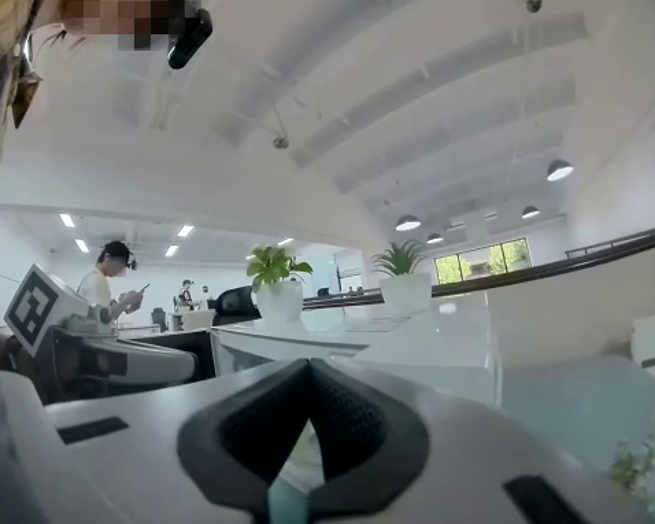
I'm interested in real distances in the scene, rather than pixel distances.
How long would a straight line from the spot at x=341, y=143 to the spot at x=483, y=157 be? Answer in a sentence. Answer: The spot at x=341, y=143 and the spot at x=483, y=157 sit about 287 cm from each other.
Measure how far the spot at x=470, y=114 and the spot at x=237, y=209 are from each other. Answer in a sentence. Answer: As the crow flies, the spot at x=470, y=114 to the spot at x=237, y=209 is 422 cm.
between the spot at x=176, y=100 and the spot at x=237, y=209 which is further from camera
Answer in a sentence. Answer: Between the spot at x=237, y=209 and the spot at x=176, y=100, the one that lies farther from the camera is the spot at x=237, y=209.
